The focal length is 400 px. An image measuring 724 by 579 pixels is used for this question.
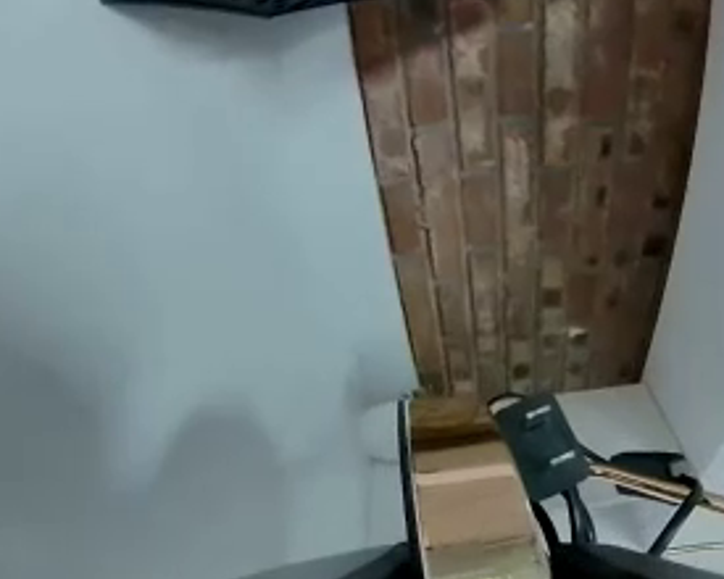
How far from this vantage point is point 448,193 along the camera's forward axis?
1.868ft

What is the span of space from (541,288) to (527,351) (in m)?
0.144

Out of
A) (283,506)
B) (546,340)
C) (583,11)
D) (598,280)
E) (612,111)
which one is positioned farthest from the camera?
(546,340)

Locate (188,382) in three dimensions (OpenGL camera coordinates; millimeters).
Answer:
(-117, -58, -264)

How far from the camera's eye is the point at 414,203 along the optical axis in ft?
1.928

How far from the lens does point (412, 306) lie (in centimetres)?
68.3

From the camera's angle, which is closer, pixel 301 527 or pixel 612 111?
pixel 301 527

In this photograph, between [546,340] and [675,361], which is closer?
[675,361]

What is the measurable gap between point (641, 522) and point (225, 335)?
791 millimetres

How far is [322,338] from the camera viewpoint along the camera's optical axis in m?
0.500

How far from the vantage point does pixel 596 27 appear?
0.413m

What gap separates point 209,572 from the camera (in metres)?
0.230

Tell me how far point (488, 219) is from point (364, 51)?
28.8 cm

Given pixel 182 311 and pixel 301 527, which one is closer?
pixel 182 311

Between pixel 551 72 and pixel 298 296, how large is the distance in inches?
16.62

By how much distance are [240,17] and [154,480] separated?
1.251 feet

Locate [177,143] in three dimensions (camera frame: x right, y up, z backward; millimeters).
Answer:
(-129, 101, -278)

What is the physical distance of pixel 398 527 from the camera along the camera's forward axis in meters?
0.496

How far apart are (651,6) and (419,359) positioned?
0.675m

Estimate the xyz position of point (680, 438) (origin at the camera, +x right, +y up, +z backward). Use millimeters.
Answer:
(481, -224, -451)

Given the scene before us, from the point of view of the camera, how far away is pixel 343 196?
0.499m

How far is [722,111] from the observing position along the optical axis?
0.328 metres

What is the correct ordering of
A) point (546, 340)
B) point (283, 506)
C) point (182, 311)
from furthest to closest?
point (546, 340)
point (283, 506)
point (182, 311)
